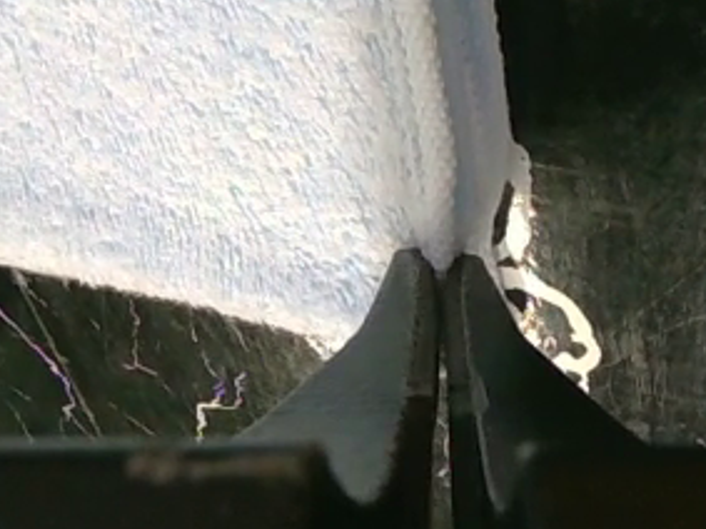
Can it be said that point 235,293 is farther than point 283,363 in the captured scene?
No

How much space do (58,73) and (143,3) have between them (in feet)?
0.08

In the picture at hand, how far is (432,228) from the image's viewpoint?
14.0 cm

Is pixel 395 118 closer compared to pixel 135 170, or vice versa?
pixel 395 118

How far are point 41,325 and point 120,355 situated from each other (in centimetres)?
2.3

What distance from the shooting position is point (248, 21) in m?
0.14

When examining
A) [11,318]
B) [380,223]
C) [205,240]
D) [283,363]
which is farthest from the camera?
[11,318]

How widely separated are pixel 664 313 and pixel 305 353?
0.08m

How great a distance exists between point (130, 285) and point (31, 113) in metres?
0.04

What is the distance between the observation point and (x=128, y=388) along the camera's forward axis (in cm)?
25.8

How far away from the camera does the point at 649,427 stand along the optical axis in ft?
0.61

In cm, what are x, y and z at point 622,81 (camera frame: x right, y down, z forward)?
(3.9, -2.6, 13.7)

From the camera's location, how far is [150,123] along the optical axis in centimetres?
16.0

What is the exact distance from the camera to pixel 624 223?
15.5 centimetres

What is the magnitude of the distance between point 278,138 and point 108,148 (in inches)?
1.35

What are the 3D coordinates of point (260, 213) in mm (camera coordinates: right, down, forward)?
(-15, -9, 163)

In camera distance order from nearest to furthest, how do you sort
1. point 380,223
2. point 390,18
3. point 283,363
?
1. point 390,18
2. point 380,223
3. point 283,363

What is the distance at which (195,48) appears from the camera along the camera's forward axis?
14.6 centimetres

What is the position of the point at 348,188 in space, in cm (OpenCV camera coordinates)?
(-0.1, -1.2, 14.9)

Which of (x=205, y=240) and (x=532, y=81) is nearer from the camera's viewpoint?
(x=532, y=81)

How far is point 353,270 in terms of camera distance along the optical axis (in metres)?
0.16

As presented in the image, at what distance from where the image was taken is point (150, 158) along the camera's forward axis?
16.5 centimetres

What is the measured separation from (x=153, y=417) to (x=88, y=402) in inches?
0.82
